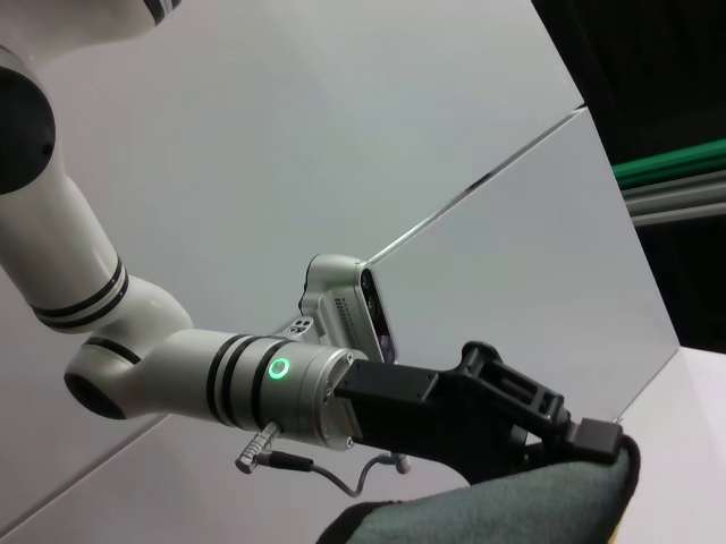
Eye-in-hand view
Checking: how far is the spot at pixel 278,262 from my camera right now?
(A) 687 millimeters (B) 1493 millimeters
A
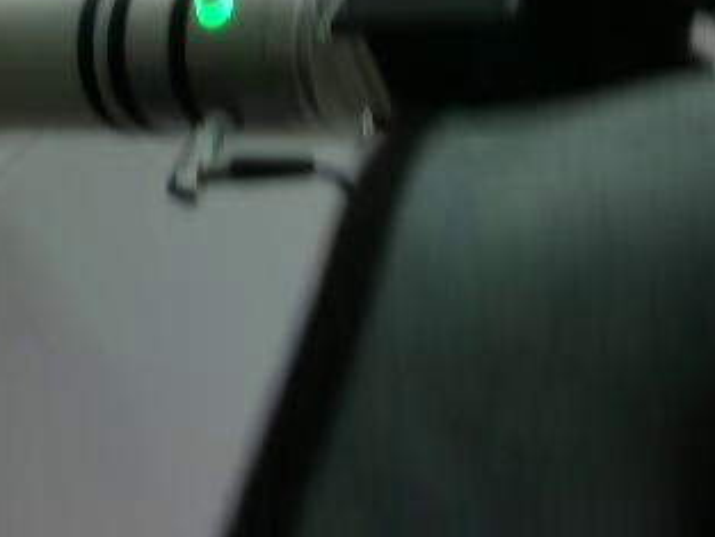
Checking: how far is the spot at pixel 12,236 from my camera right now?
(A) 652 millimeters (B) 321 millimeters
A
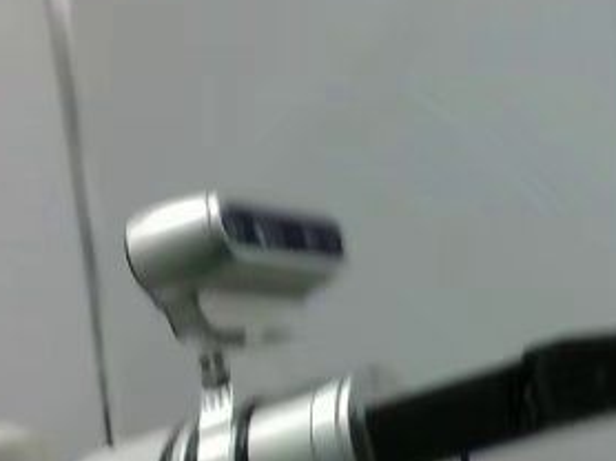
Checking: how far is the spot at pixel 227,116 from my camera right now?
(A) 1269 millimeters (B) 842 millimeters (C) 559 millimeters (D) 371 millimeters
B
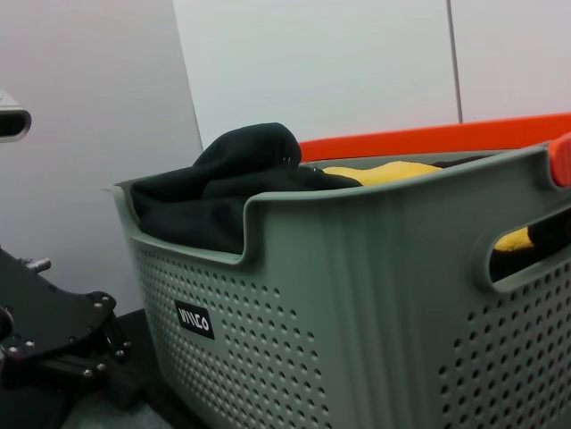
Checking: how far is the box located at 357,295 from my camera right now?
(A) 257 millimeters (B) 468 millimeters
A
